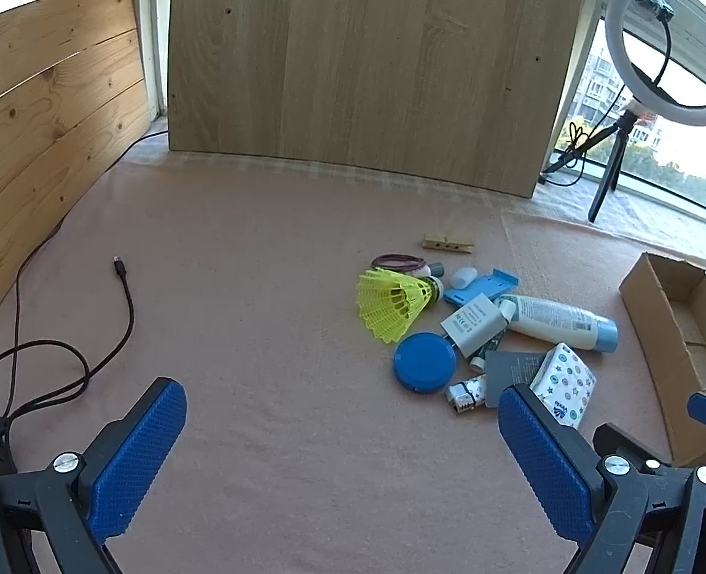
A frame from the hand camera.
Input: I need to know: is the spot at pixel 358,35 nearer the camera than the spot at pixel 300,305 is? Yes or no?
Output: No.
Input: Where along the depth axis is the spot at pixel 512,521, counting from the camera?
Output: The depth is 8.8 inches.
Input: How far is the spot at pixel 512,521 to the spot at pixel 300,305?
Output: About 10.1 inches.
Input: So how far is the spot at pixel 358,35 from the spot at pixel 558,18?
Output: I get 10.9 inches.
Input: How far from the spot at pixel 506,540 is the spot at pixel 148,306?
Output: Roughly 14.0 inches.
Input: Give me the depth of the spot at pixel 506,540.
Output: Around 8.4 inches.
Input: Estimate the camera's range to the spot at pixel 582,356.
Output: 13.1 inches from the camera.
